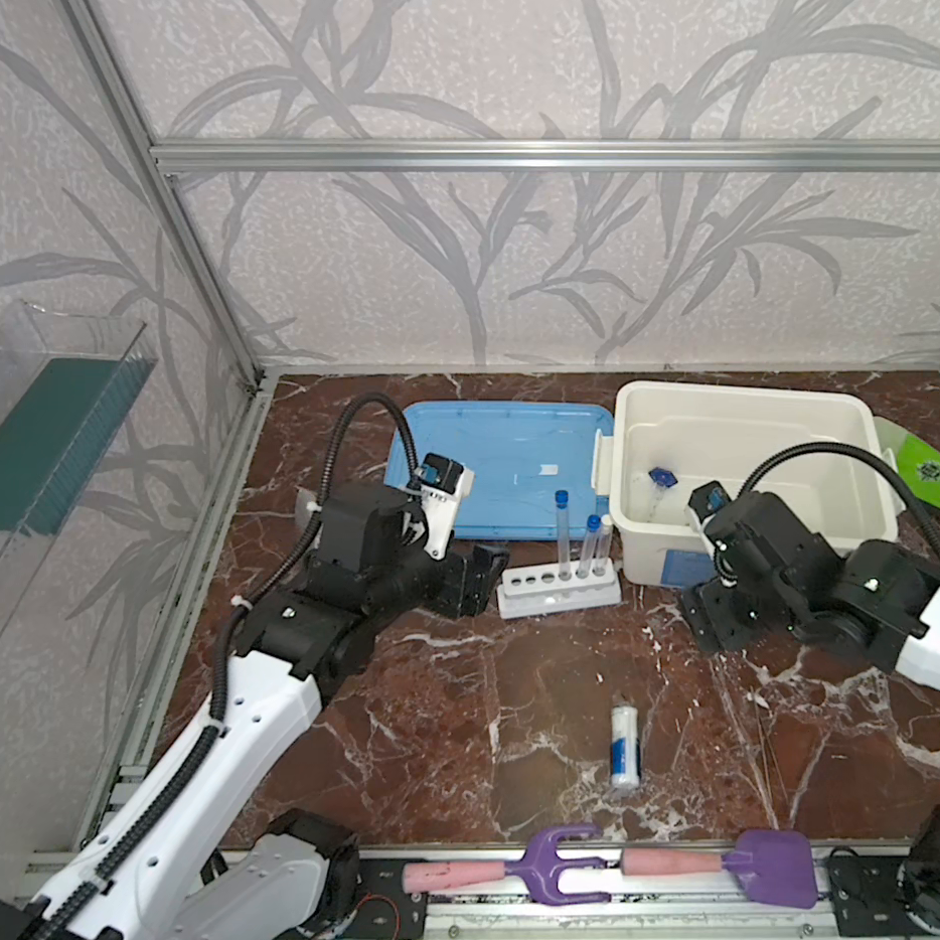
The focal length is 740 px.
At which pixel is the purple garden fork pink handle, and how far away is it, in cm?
(539, 866), 76.3 cm
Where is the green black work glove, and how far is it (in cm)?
(928, 475), 109.4 cm
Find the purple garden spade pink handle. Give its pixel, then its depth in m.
(774, 868), 0.775 m
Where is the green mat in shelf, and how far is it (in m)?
(59, 431), 0.672 m
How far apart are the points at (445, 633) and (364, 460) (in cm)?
32.6
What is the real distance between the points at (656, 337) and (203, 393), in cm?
73.1
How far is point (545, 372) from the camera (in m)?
1.257
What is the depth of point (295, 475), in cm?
111.7
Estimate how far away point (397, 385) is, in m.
1.231
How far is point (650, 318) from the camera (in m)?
1.224
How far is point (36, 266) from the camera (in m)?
0.802
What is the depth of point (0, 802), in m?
0.749
